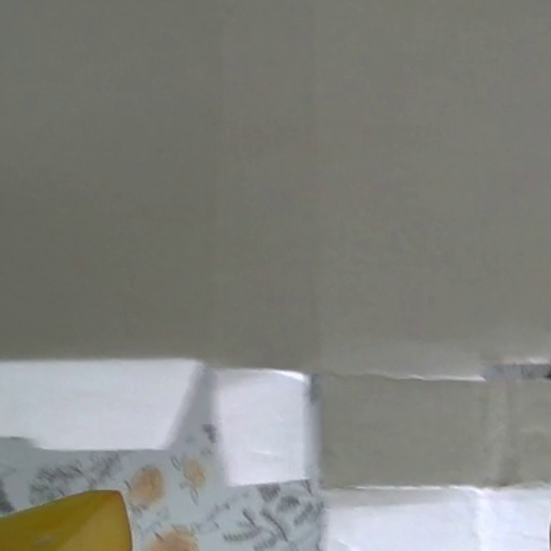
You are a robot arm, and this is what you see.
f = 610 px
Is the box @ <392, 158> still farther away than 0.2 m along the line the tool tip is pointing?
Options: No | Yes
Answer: No
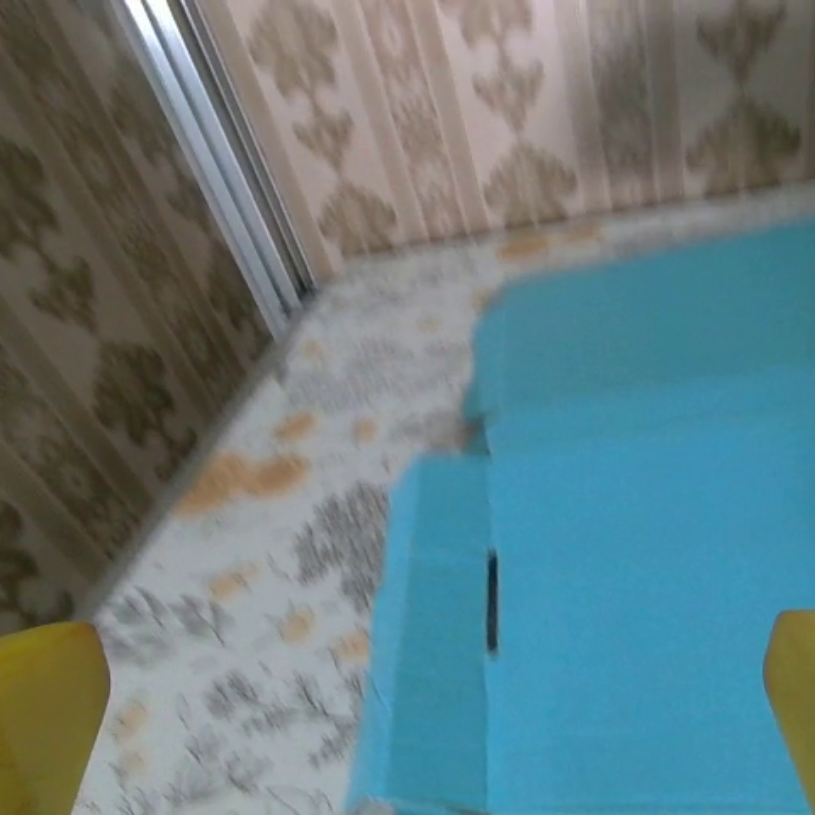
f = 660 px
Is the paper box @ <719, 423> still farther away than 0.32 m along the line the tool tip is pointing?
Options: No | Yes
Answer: No
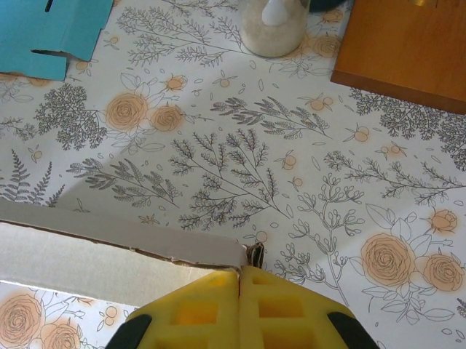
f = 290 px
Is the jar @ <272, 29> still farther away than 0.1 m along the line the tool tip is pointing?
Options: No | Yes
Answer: Yes
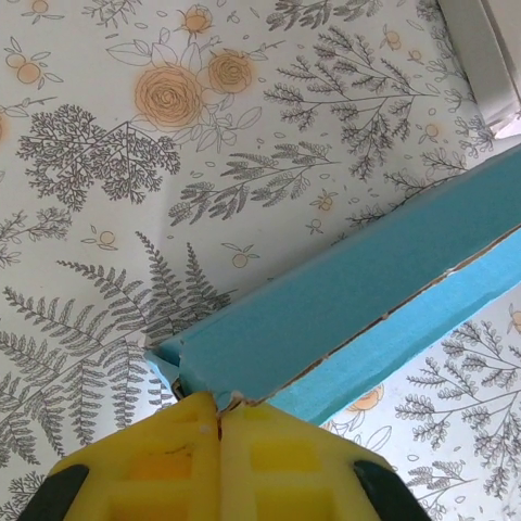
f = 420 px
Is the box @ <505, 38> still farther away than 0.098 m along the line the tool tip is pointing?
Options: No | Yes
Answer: Yes
